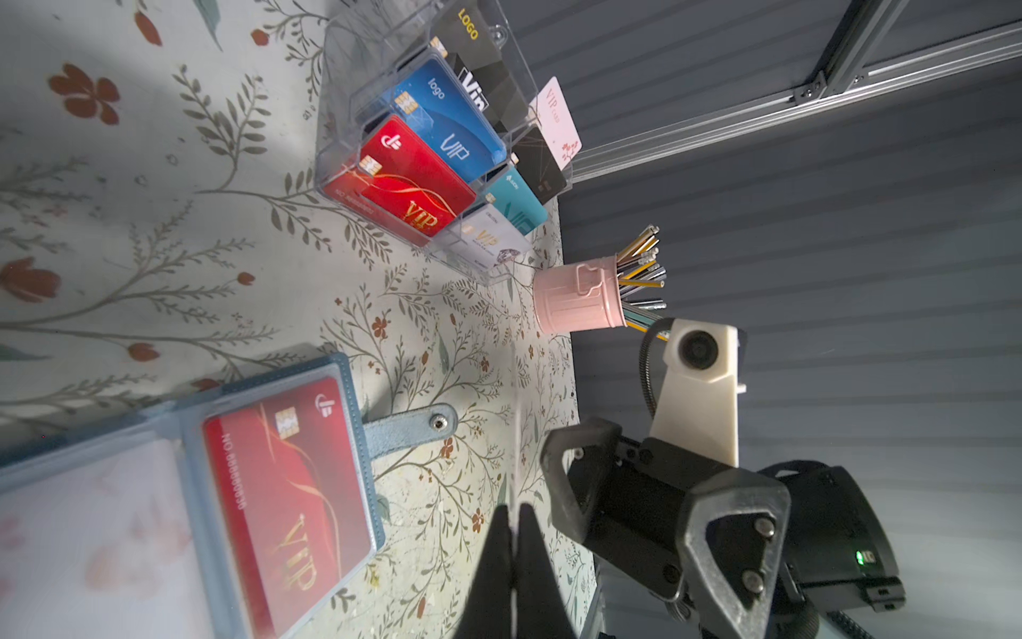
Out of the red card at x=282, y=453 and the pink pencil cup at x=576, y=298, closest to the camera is the red card.
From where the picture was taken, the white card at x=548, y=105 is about 27.8 cm away.
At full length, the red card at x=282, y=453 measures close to 8.7 cm.
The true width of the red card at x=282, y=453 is 5.8 cm.
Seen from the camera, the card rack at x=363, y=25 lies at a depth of 24.3 cm.
